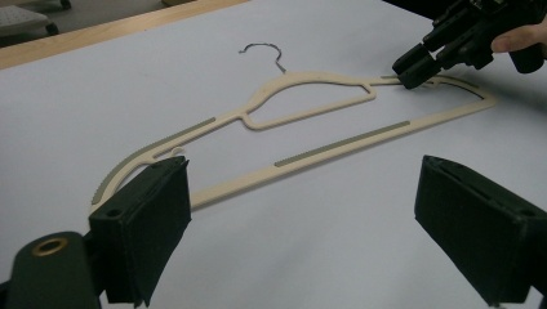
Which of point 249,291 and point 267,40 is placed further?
point 267,40

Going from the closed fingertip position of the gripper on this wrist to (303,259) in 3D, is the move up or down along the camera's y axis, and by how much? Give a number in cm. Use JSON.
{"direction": "down", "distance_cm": 6.2}

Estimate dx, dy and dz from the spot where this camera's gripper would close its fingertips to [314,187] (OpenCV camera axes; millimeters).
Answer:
(22, 19, 109)

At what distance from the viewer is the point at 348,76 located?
1.086 ft

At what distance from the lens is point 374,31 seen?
42.1 centimetres

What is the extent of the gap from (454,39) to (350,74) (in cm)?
11.8

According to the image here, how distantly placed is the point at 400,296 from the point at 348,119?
0.544 ft

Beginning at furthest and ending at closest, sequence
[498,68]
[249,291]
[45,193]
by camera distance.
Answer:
[498,68] → [45,193] → [249,291]

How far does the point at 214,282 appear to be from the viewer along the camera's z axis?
170mm

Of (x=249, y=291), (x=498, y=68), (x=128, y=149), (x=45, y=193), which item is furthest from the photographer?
(x=498, y=68)

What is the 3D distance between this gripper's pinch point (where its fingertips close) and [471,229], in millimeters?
60

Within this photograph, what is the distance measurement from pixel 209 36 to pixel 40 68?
0.193 metres

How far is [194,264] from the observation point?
17.7 centimetres

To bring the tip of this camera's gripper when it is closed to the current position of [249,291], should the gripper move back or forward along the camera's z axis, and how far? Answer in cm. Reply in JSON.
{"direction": "forward", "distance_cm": 5.5}

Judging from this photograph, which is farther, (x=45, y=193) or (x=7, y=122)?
(x=7, y=122)

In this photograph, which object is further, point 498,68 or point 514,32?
point 498,68

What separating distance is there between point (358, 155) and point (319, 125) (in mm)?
48

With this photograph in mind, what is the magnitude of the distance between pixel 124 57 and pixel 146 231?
32.5cm

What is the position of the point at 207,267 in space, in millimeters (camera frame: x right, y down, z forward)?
(-42, 71, 176)

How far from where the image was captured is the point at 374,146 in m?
0.258

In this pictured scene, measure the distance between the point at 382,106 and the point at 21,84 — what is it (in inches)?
14.71

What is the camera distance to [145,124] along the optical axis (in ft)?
0.842

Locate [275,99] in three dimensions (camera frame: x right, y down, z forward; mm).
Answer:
(1, -57, 293)

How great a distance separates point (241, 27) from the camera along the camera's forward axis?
399mm

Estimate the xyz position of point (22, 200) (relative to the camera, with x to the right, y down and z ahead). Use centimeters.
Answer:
(-17.8, 3.2, 19.7)

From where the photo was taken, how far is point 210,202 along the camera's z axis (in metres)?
0.207

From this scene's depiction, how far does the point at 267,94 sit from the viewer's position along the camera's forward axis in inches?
11.73
